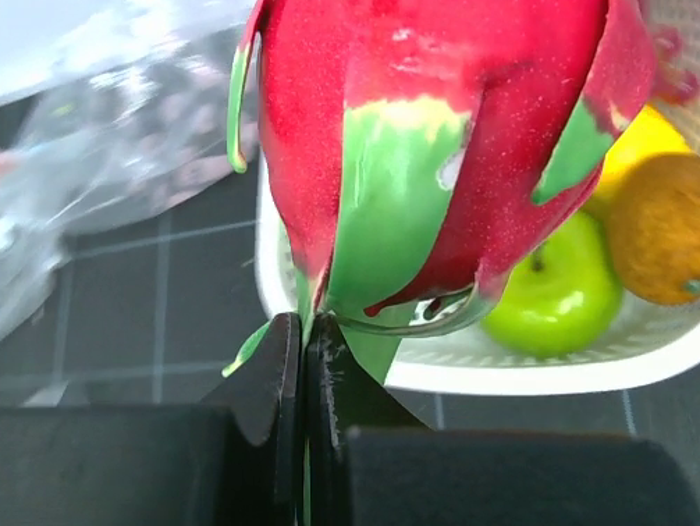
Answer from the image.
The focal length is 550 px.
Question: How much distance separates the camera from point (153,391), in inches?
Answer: ~16.1 in.

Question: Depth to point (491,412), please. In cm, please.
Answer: ~33.2 cm.

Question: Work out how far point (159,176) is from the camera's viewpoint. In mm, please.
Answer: ~363 mm.

